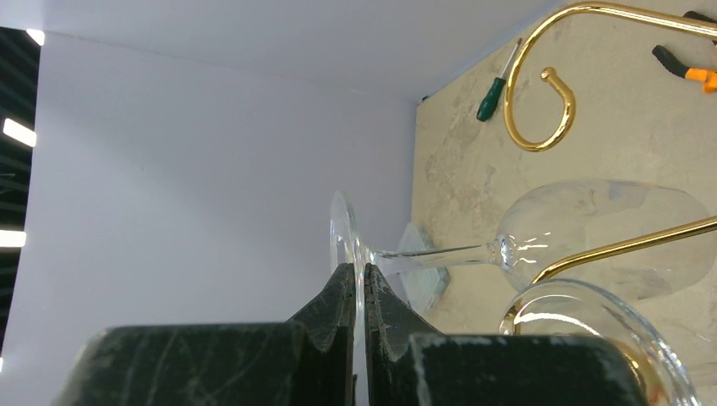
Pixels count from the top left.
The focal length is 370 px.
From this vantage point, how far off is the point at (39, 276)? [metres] 0.789 metres
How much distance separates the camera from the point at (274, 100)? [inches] 37.8 inches
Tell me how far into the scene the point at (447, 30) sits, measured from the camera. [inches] 27.4 inches
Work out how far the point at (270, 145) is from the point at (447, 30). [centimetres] 50.9 centimetres
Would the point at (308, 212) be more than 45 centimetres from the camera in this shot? Yep
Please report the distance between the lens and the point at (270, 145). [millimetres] 954 millimetres
